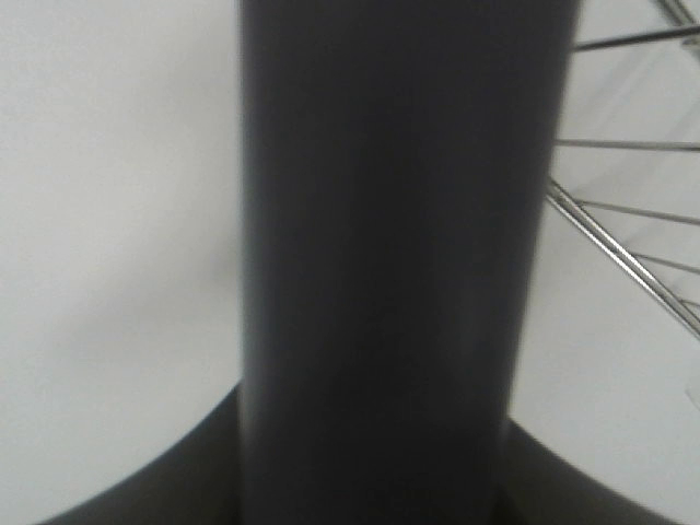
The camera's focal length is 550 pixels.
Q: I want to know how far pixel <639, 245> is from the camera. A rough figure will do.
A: 24 centimetres
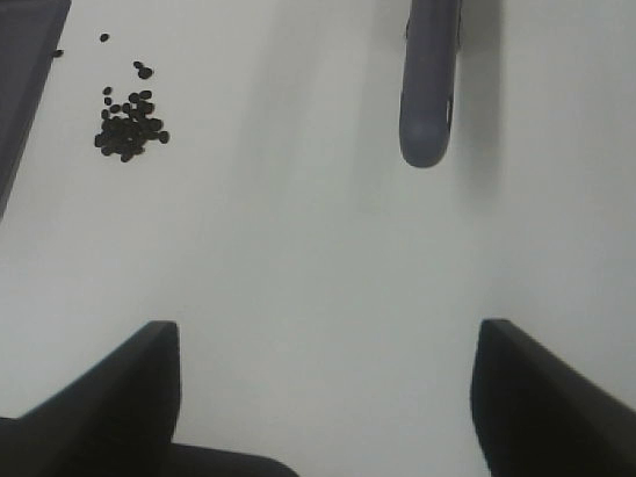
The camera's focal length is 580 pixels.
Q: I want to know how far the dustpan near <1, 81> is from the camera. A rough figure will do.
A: 52 centimetres
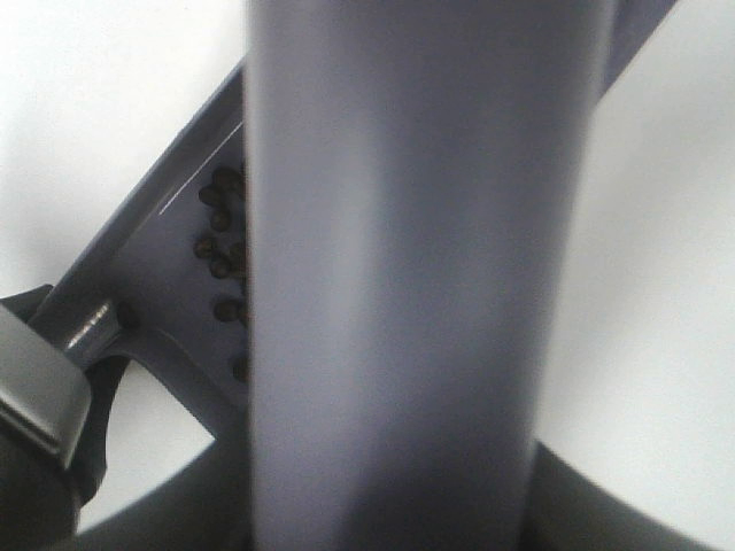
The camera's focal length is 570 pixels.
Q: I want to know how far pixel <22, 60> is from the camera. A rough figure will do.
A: 21 centimetres
